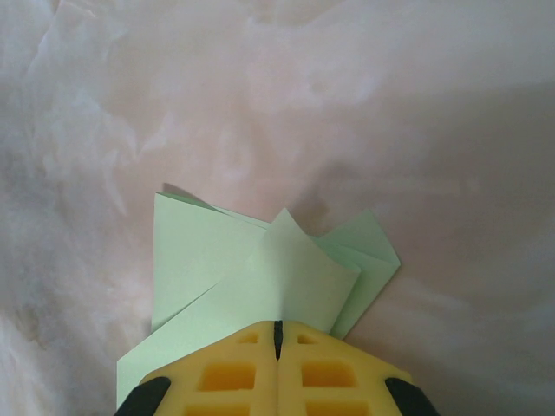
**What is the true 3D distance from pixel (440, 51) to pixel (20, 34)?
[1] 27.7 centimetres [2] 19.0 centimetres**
[2]

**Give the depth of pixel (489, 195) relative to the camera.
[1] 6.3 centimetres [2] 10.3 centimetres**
[1]

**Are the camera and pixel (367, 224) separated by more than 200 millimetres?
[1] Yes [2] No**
[2]

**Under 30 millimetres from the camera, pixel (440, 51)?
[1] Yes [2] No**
[2]

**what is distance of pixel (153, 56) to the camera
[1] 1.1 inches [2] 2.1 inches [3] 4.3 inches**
[3]

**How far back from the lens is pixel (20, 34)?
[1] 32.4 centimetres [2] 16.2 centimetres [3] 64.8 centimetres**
[2]

